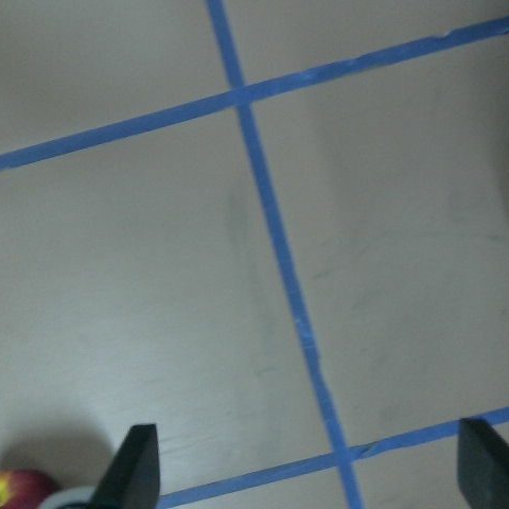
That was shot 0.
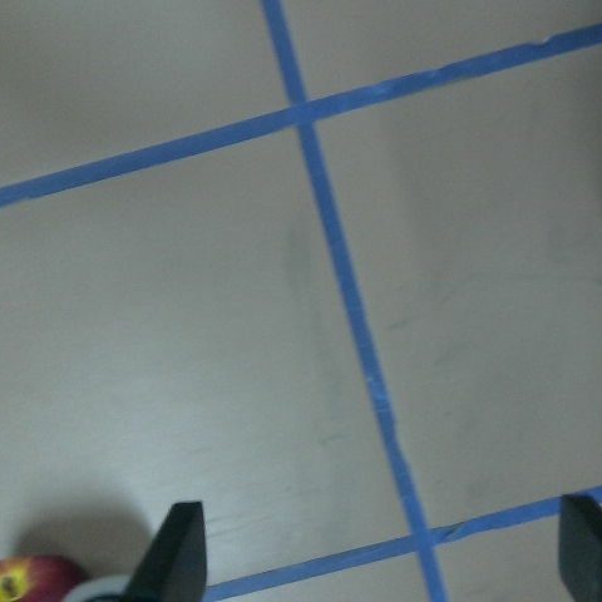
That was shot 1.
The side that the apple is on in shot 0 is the left.
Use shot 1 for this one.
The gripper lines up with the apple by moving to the left.
